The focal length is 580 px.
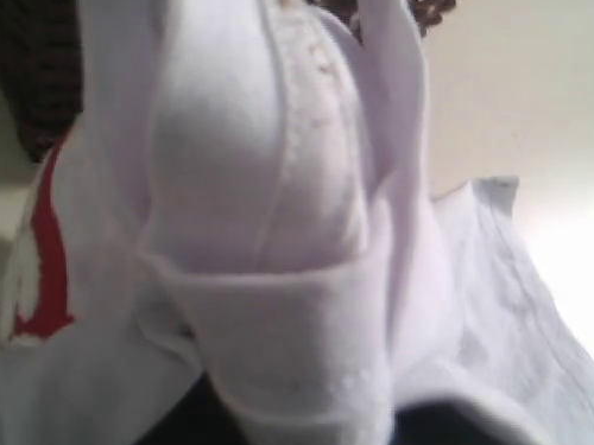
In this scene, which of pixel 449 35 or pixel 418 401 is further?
pixel 449 35

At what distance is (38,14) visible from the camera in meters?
0.22

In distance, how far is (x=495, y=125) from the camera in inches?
19.96

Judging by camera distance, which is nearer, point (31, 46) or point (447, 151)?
point (31, 46)

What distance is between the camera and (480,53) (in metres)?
0.55

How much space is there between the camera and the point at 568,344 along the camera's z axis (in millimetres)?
408

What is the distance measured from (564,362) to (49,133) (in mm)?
350

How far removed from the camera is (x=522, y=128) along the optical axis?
0.52 m

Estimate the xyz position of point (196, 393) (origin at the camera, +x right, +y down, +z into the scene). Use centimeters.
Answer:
(-1.5, 2.5, 8.6)

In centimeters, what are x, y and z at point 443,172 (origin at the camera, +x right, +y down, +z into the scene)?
(11.3, -3.9, 44.9)

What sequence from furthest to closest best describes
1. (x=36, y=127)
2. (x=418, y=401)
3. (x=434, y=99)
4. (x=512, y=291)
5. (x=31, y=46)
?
1. (x=434, y=99)
2. (x=512, y=291)
3. (x=36, y=127)
4. (x=31, y=46)
5. (x=418, y=401)

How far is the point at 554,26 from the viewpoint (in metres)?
0.64

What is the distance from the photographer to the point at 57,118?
0.909 feet

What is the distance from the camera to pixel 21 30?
24.0 cm

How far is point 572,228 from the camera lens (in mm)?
481

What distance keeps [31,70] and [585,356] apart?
0.39 metres

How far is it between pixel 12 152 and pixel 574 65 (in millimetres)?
551

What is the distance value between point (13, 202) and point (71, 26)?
0.384 feet

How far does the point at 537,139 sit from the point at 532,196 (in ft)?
0.24

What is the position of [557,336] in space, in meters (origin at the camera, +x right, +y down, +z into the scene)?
(0.179, 0.078, 0.407)

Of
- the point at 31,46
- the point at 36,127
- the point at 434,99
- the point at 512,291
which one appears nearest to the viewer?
the point at 31,46

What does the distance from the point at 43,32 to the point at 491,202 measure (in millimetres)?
337
